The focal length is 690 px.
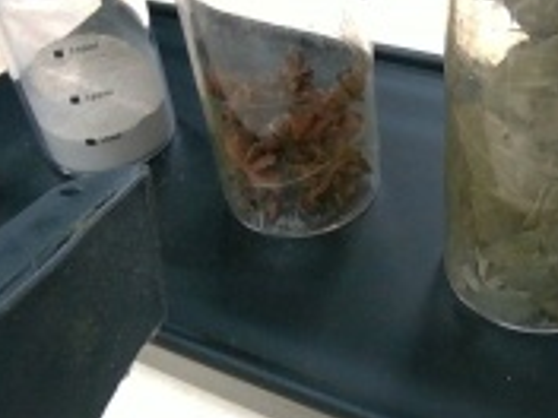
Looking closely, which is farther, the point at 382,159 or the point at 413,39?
the point at 413,39

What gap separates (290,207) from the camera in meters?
0.265

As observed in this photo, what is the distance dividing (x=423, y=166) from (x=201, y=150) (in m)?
0.102

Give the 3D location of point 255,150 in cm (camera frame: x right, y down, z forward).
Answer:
(-0.8, -2.1, 25.2)

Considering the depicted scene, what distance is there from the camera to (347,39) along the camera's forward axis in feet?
0.741

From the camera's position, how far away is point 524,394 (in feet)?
0.688

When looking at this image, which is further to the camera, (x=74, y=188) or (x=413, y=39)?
(x=413, y=39)

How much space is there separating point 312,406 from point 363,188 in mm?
91

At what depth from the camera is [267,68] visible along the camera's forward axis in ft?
0.740

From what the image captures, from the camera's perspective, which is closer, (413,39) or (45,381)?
(45,381)

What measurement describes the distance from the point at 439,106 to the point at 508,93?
157 millimetres

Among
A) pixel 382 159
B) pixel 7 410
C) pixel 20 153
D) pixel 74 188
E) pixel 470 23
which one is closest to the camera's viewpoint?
pixel 7 410

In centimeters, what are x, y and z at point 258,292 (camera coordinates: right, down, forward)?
(-0.6, 3.0, 25.8)

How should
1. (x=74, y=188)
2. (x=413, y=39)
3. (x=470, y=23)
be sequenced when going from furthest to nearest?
(x=413, y=39) → (x=470, y=23) → (x=74, y=188)

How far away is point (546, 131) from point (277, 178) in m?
0.110

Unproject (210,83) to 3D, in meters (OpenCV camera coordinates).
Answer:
(-0.023, -0.044, 0.243)

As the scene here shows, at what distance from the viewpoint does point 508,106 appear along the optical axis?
0.171m

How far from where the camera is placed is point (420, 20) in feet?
1.350

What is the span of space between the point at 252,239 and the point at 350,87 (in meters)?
0.075

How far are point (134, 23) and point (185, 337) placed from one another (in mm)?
130

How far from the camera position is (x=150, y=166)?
1.054 feet

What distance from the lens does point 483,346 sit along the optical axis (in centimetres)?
22.4

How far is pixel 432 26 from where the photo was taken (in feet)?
1.331
